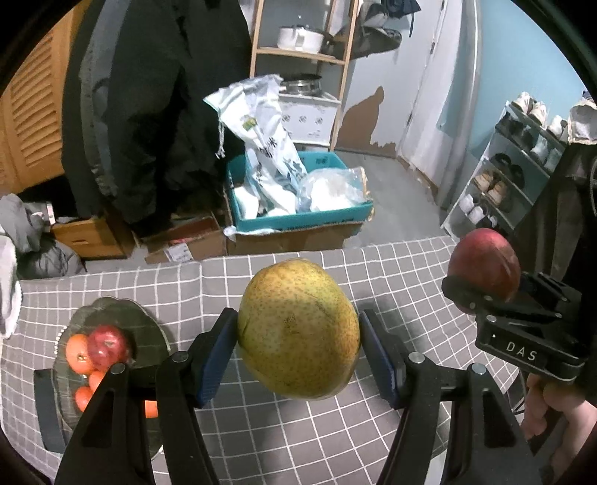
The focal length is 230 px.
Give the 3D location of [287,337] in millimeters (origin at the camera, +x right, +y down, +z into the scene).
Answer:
(-4, 33, 85)

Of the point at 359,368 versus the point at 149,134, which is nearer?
the point at 359,368

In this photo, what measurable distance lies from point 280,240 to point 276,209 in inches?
3.00

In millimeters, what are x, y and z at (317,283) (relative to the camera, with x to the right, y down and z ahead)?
(9, 14, 99)

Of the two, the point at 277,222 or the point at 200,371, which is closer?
the point at 200,371

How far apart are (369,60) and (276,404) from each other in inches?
69.30

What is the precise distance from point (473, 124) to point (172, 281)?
1680mm

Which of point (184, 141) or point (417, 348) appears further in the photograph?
point (184, 141)

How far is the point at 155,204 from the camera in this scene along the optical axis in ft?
1.622

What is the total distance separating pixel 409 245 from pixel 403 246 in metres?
0.017

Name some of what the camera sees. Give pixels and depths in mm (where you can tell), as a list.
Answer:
- shoe rack (522,168)
- yellow-green pear (299,328): 86 mm
- teal box (299,220): 517 mm
- glass plate (149,328)
- dark coat (149,112): 324 mm
- grey checked tablecloth (299,429): 227 mm

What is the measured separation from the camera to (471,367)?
0.194ft

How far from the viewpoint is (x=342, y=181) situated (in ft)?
1.844

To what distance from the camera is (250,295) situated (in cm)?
10.0

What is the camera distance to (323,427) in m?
0.233

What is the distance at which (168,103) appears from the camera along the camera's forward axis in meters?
0.351

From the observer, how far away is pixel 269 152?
0.463 m

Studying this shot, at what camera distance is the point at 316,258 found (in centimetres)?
38.9
